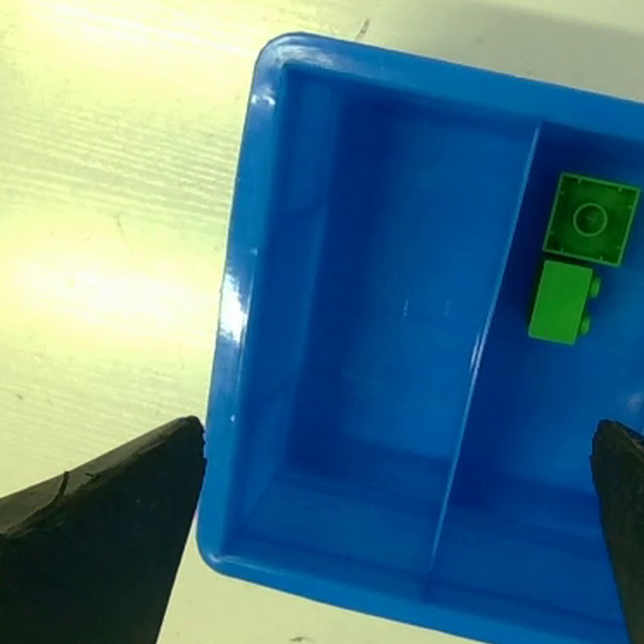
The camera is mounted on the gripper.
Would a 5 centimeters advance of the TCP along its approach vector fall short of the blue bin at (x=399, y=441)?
Yes.
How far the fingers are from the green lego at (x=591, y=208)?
Approximately 16.3 centimeters.
